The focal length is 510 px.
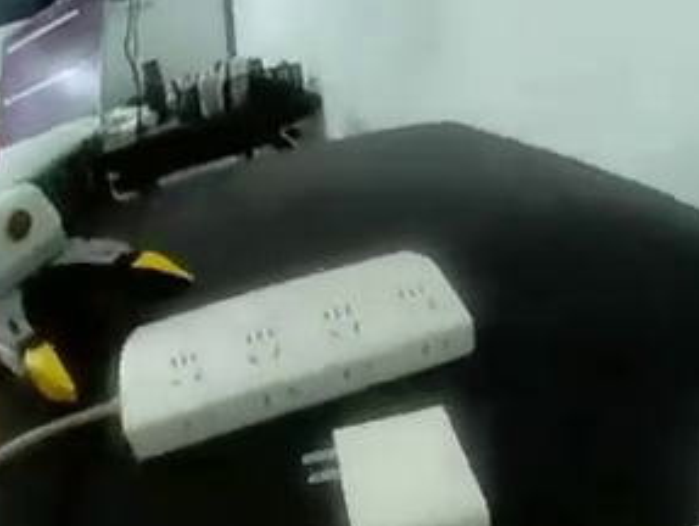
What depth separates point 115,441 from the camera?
268 mm

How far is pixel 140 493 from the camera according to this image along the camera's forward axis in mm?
230

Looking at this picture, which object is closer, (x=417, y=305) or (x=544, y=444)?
(x=544, y=444)

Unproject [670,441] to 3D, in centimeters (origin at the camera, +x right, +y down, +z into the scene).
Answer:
(15.2, 8.4, 20.1)

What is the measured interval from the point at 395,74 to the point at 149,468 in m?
0.94

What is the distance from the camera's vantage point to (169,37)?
7.803 feet

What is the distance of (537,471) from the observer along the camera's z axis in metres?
0.20

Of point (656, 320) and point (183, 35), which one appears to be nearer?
point (656, 320)

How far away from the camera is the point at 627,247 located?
38.6 centimetres

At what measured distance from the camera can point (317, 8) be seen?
4.313 ft

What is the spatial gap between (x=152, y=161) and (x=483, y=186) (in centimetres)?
107.3

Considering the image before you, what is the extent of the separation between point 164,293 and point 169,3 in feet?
8.23

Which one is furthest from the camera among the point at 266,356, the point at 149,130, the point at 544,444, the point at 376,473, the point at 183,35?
the point at 183,35

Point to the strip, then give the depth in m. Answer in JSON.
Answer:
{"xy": [293, 344], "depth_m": 0.275}

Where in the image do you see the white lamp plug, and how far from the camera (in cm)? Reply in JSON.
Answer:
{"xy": [415, 483], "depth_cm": 18.4}

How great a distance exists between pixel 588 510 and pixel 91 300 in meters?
0.36

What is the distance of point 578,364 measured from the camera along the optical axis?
10.44 inches

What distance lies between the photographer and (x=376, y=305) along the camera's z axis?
0.959 ft

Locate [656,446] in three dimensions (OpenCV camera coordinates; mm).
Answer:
(143, 85, 201)
